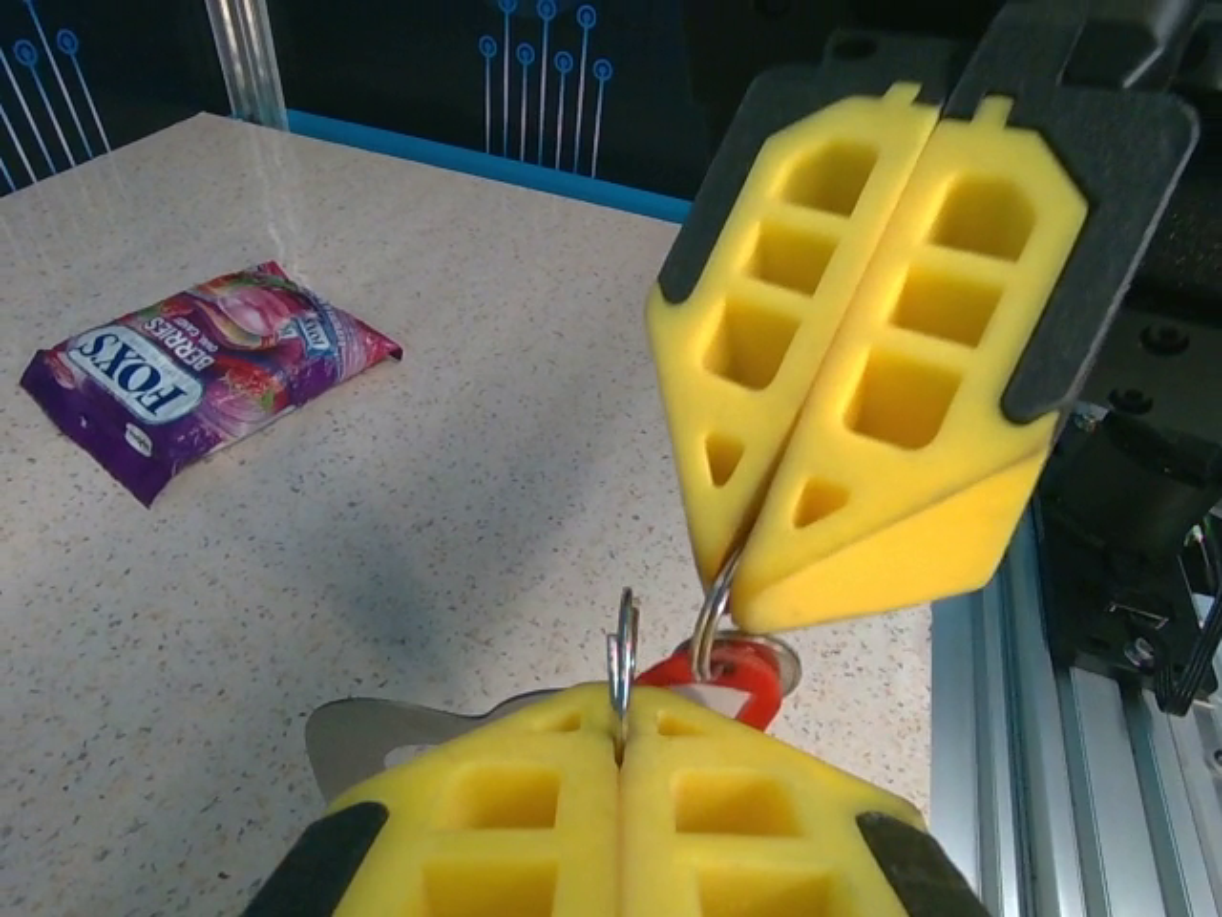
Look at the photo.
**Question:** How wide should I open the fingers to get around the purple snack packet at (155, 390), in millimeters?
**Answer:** 149 millimeters

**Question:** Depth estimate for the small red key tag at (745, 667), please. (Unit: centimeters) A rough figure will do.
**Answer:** 10 centimeters

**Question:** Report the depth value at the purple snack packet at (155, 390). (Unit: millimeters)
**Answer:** 386 millimeters

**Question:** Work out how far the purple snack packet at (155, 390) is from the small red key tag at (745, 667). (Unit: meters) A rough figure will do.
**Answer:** 0.39 meters

